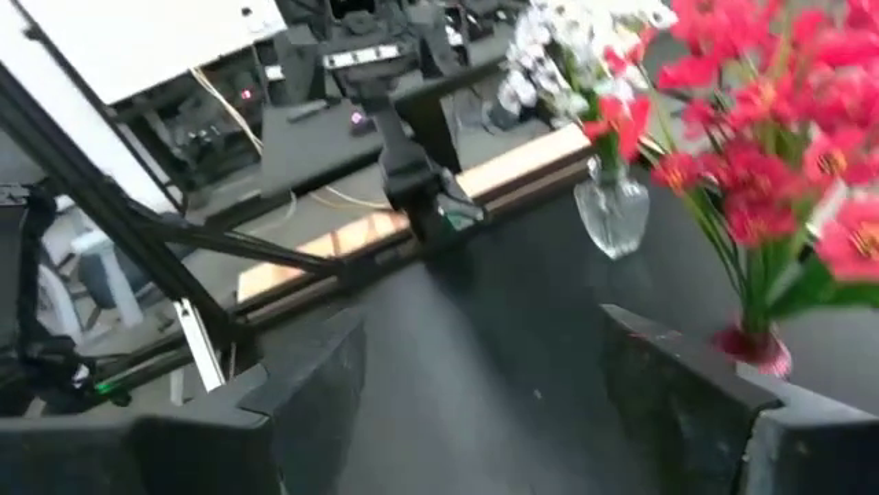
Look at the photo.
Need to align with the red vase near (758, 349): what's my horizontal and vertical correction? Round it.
Right 22 centimetres and down 13 centimetres.
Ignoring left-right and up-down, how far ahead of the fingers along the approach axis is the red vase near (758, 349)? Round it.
19 centimetres.
